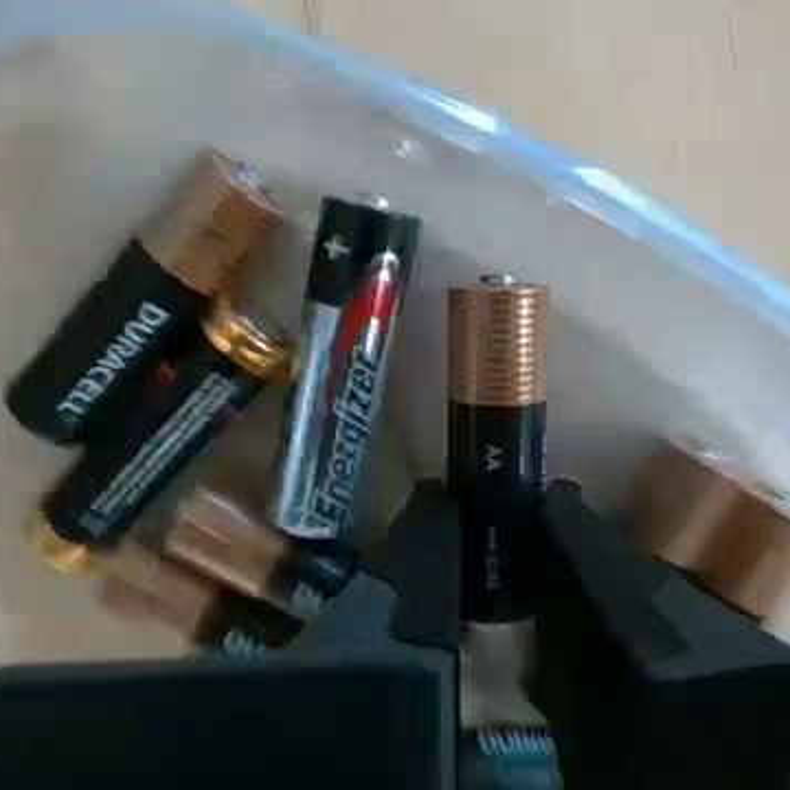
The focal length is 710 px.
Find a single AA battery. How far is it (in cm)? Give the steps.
Pixel: (497, 450)
Edge pixels: (446, 448), (545, 449)
Apparent size = √((545 − 446)² + (449 − 448)²) = 99 px
True size ≈ 1.3 cm
Depth = focal length × true size / apparent size = 710 × 1.3 / 99 = 9.3 cm
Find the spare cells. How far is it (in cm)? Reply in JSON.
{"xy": [211, 415], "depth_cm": 10.5}
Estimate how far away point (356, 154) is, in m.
0.105
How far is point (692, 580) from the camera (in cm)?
10.2
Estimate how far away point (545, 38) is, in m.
0.101
